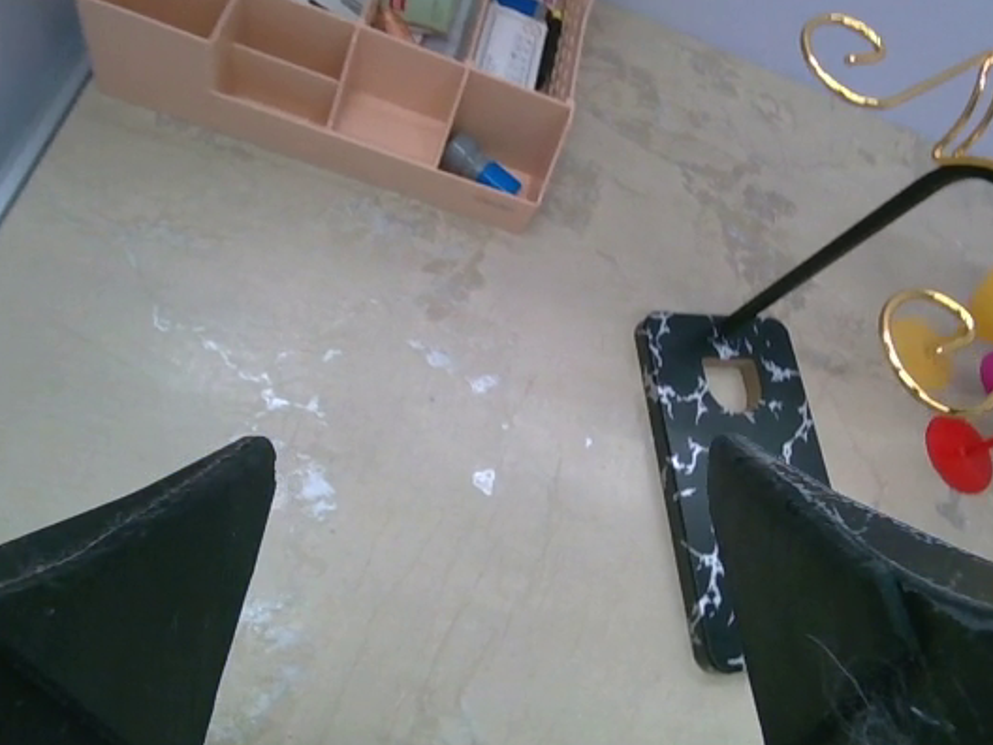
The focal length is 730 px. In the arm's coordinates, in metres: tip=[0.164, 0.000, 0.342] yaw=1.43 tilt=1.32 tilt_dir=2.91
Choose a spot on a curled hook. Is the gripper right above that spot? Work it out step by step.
Curled hook: at (992, 63)
Where the gripper would land: (322, 617)
Offset right in the picture ≈ 0.278 m
Offset up in the picture ≈ 0.249 m
Picture right, in the arm's axes = (cos(yaw), sin(yaw)) = (cos(1.43), sin(1.43)) = (0.140, 0.990)
Picture up, in the arm's axes = (-sin(yaw), cos(yaw)) = (-0.990, 0.140)
Move = offset right · picture right + offset up · picture up = 0.278 · (0.140, 0.990) + 0.249 · (-0.990, 0.140) = (-0.208, 0.310) m
New position = tip + move = (0.164, 0.000) + (-0.208, 0.310) = (-0.044, 0.310) m
Distance to move = √((-0.208)² + 0.310²) = 0.373 m
Lined up (within 0.02 m)? 0.373 ≥ 0.02, so no
